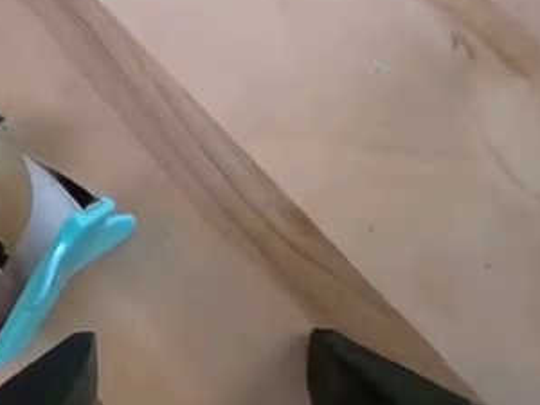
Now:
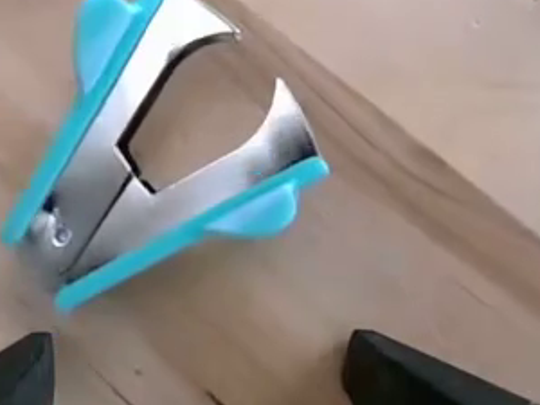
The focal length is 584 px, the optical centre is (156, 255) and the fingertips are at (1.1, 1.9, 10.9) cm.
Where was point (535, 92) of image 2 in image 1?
[431, 161]
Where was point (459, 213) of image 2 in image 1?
[324, 276]
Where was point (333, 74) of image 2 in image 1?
[214, 120]
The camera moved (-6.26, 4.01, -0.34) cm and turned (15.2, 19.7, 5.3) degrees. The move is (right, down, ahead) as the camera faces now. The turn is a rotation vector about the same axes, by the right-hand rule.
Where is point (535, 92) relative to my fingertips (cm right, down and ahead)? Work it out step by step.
Match in image 1: (431, 161)
Lens distortion: small
Corrected for the turn = (431, 161) rotated by (-15.2, -19.7, -5.3) degrees = (208, 306)
Parallax in x = 208 - 535 = -327 px
Pixels from centre = 208 - 156 = 52 px
Depth = (focal length * move right - pixels from centre * move ahead) / parallax = (584 * (-6.26) - 52 * (-0.34)) / (-327) = (-3655.84 - (-17.68)) / (-327) = -3638.16 / (-327) = 11.1 cm
Right of the camera = (x - centre x) * depth / focal length = (535 - 156) * 11.1 / 584 = 7.2 cm
Down from the camera = (y - centre y) * depth / focal length = (92 - 255) * 11.1 / 584 = -3.1 cm
Offset = (right, down, depth) - fingertips = (7.2, -3.1, 11.1) - (1.1, 1.9, 10.9) = (6.1, -5.0, 0.2) cm
Between the fingers? no
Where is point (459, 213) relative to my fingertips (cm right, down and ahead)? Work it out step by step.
Match in image 1: (324, 276)
Lens distortion: small
Corrected for the turn = (324, 276) rotated by (-15.2, -19.7, -5.3) degrees = (129, 427)
Parallax in x = 129 - 459 = -330 px
Pixels from centre = 129 - 156 = -27 px
Depth = (focal length * move right - pixels from centre * move ahead) / parallax = (584 * (-6.26) - (-27) * (-0.34)) / (-330) = (-3655.84 - 9.18) / (-330) = -3665.02 / (-330) = 11.1 cm
Right of the camera = (x - centre x) * depth / focal length = (459 - 156) * 11.1 / 584 = 5.8 cm
Down from the camera = (y - centre y) * depth / focal length = (213 - 255) * 11.1 / 584 = -0.8 cm
Offset = (right, down, depth) - fingertips = (5.8, -0.8, 11.1) - (1.1, 1.9, 10.9) = (4.7, -2.7, 0.2) cm
Between the fingers? no
